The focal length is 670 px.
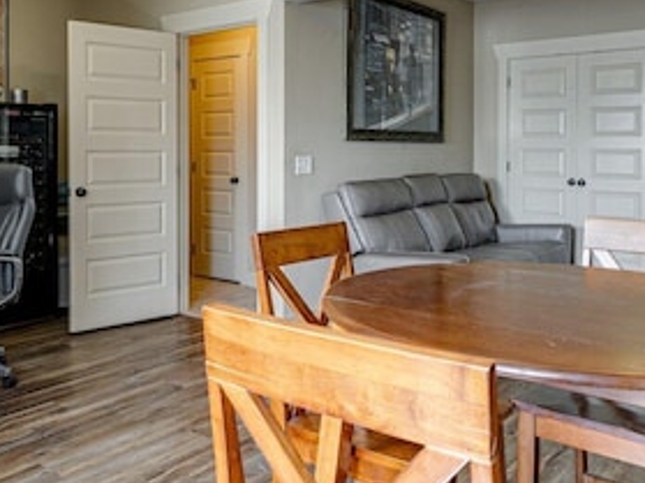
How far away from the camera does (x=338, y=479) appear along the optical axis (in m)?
1.47

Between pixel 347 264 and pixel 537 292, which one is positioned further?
pixel 347 264

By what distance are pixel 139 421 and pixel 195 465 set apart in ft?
1.58

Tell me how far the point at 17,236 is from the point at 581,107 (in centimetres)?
449

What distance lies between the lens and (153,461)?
2.60 m

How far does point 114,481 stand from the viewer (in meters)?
2.44

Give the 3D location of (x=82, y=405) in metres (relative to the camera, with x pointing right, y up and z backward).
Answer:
(-1.10, -0.73, -3.09)

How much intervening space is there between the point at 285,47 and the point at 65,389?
7.42 feet

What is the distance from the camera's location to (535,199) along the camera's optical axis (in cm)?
595

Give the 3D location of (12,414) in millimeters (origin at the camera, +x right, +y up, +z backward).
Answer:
(-1364, -744, -2972)

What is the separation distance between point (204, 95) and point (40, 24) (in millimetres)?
1495

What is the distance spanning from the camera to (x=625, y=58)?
17.7ft

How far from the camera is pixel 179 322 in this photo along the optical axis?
4.59 metres

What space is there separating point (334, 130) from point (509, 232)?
72.1 inches

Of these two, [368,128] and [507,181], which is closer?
[368,128]

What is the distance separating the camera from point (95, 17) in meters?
5.15

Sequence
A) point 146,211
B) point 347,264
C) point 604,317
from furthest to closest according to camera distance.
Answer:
point 146,211 → point 347,264 → point 604,317

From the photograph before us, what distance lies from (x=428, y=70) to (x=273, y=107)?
1813 millimetres

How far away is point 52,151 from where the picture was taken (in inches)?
178

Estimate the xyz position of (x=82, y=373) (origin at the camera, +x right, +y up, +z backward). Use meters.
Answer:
(-1.26, -0.67, -3.51)

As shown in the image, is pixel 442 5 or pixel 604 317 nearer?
pixel 604 317

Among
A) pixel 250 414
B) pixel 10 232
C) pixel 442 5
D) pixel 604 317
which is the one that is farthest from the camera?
pixel 442 5

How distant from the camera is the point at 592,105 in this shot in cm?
558
